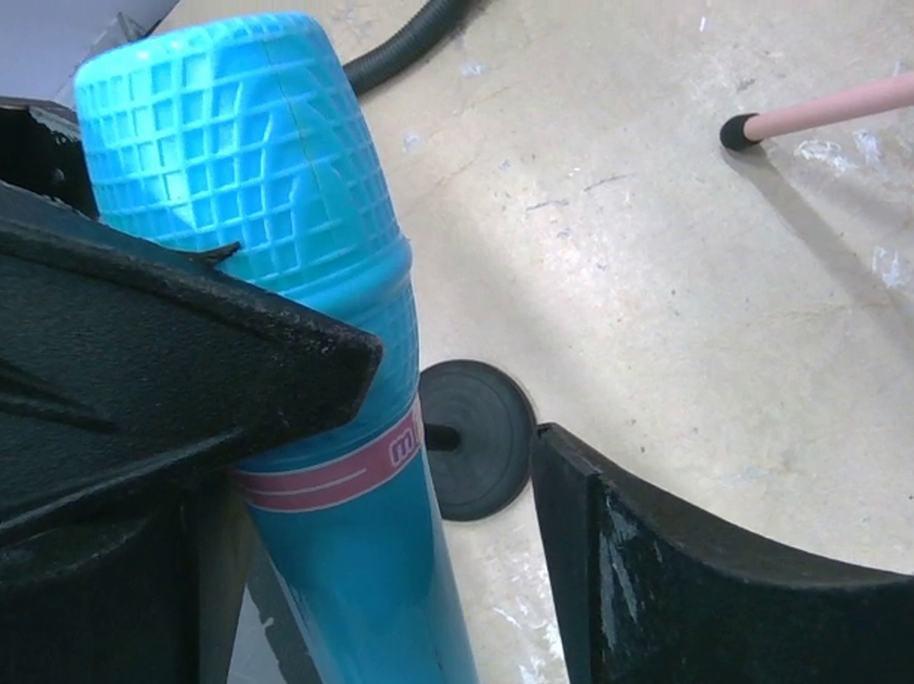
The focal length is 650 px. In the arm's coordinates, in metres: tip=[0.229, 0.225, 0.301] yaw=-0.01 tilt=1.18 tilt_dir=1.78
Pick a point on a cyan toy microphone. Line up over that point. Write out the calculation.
Cyan toy microphone: pixel (357, 596)
Going straight down, the gripper lands at: (397, 434)
Gap right in the image ~ 0.007 m (measured parallel to the ground, though from here the point appears left of the landing spot)
Gap up in the image ~ -0.033 m
Image right, in the arm's axes = (cos(yaw), sin(yaw)) = (cos(-0.01), sin(-0.01)) = (1.000, -0.010)
Image up, in the arm's axes = (-sin(yaw), cos(yaw)) = (0.010, 1.000)
Move = gap right * image right + gap up * image up = 0.007 * (1.000, -0.010) + (-0.033) * (0.010, 1.000) = (0.007, -0.033) m
Goal = tip + move = (0.229, 0.225) + (0.007, -0.033) = (0.236, 0.192) m
Distance to move = sqrt(0.007**2 + (-0.033)**2) = 0.034 m
Already lined up (within 0.02 m)? 0.034 >= 0.02, so no
